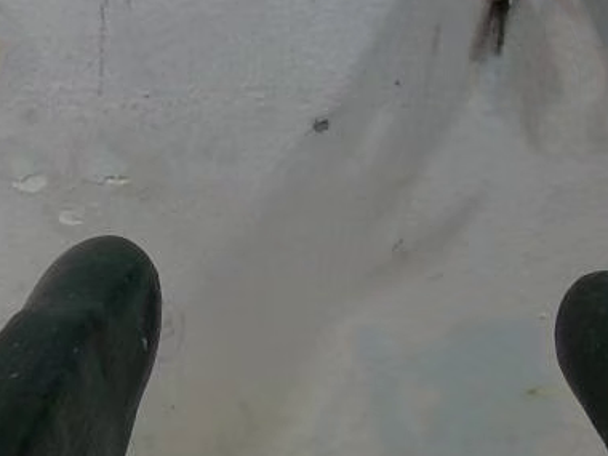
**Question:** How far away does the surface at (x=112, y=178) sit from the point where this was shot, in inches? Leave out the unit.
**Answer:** 14

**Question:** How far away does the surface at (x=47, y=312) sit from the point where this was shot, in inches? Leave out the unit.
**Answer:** 3

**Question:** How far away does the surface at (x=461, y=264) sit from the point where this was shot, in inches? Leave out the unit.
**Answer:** 15

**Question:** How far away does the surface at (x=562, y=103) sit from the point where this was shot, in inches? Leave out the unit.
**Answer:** 14

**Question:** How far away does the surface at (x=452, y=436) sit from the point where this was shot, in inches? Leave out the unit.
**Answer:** 18

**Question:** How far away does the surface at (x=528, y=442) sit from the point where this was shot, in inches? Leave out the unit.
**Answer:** 18

